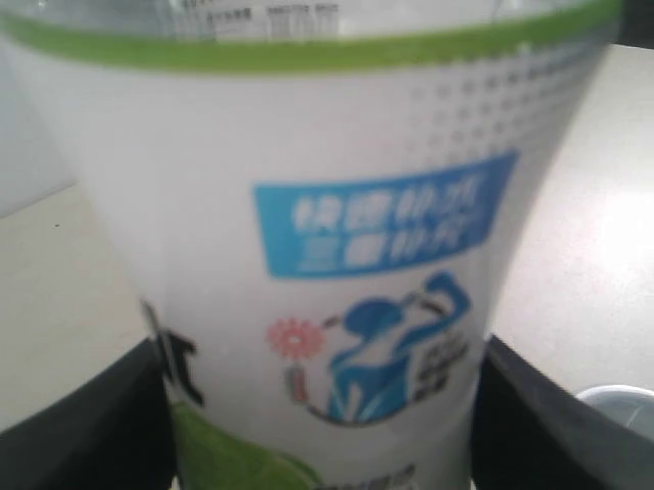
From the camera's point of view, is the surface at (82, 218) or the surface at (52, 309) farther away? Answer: surface at (82, 218)
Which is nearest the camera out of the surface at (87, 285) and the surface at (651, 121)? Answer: surface at (87, 285)
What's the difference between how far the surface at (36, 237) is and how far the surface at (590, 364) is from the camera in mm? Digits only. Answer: 61
